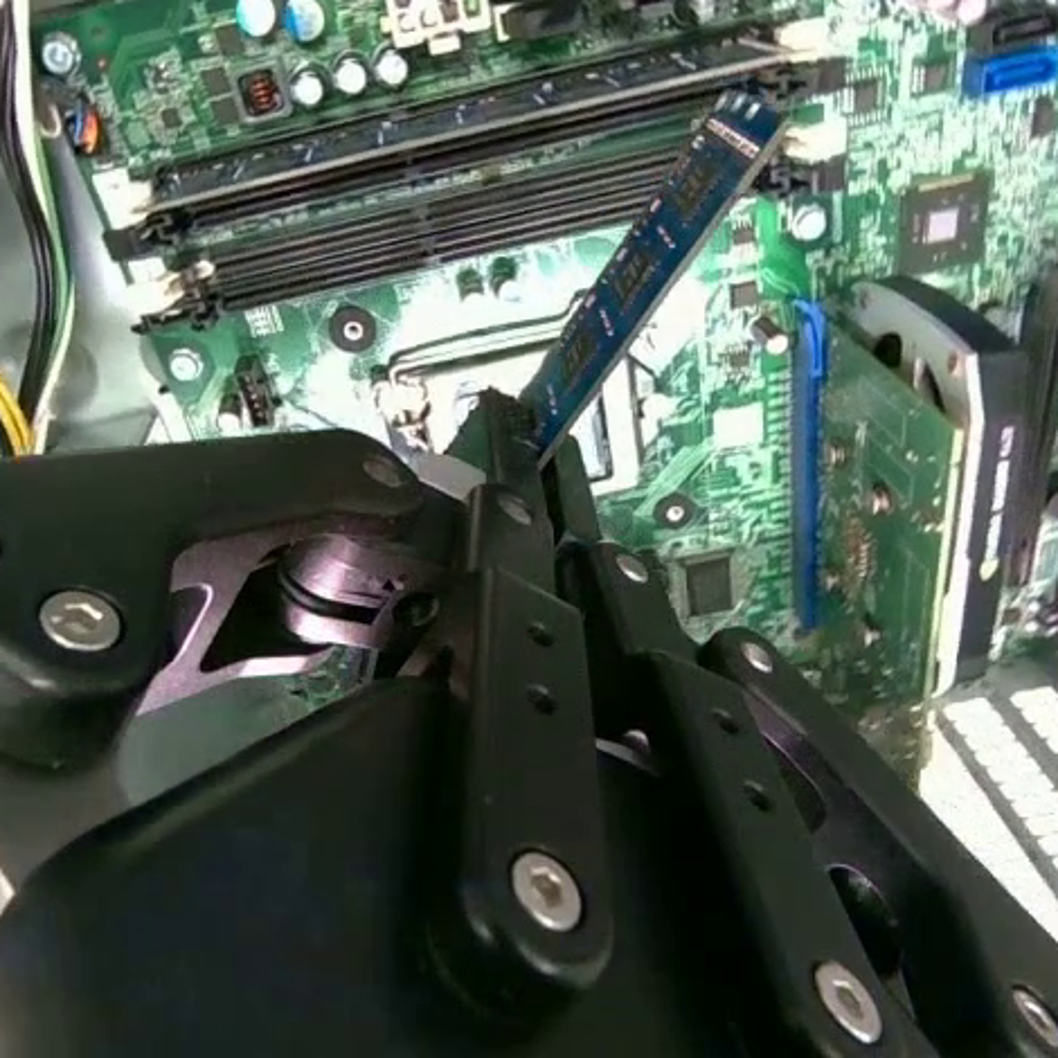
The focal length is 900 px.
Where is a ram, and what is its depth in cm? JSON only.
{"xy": [651, 253], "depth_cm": 14.6}
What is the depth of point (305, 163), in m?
0.175
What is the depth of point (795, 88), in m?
0.184
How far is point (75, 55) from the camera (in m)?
0.186
